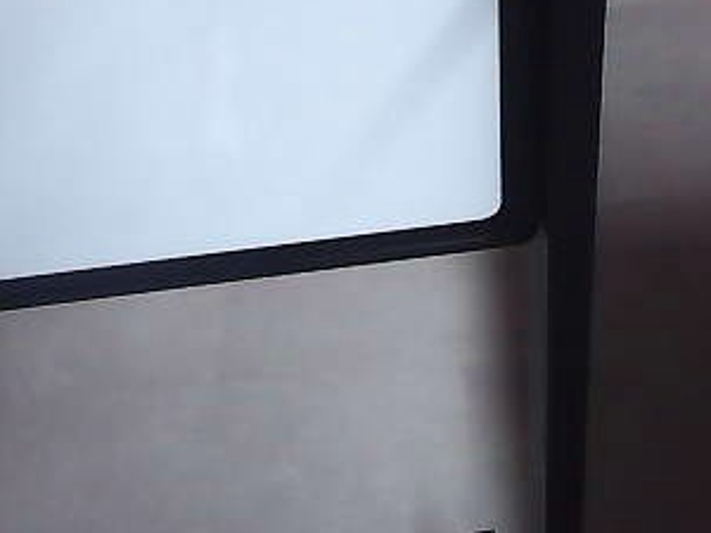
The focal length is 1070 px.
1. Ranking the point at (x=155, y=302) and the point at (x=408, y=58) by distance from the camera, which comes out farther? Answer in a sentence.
The point at (x=155, y=302) is the farther one.
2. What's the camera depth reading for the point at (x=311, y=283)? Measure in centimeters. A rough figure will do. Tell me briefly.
Roughly 161 centimeters from the viewpoint.
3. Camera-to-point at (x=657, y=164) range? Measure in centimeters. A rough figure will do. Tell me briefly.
Looks like 172 centimeters.
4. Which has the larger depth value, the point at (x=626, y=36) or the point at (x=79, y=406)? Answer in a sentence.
The point at (x=626, y=36) is the farther one.
